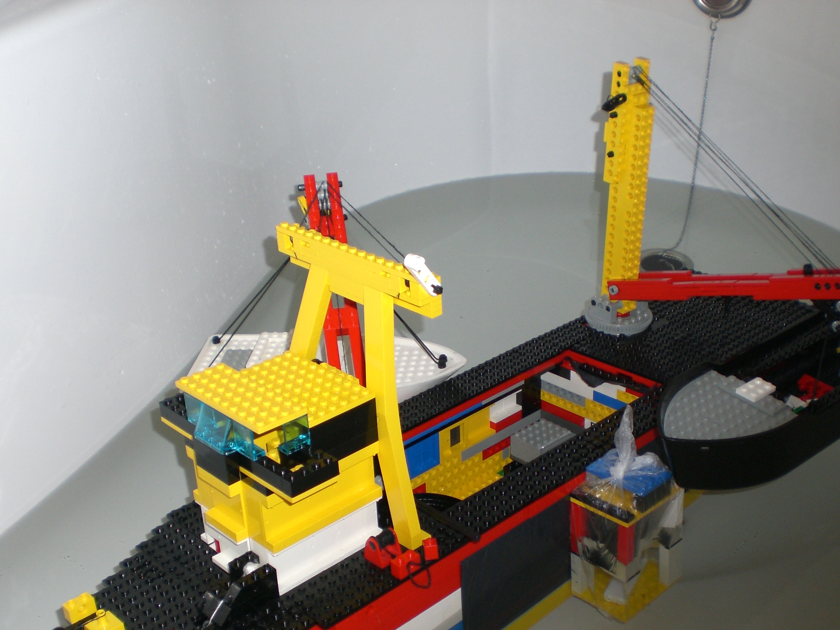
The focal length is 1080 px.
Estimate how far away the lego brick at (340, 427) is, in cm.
60.7
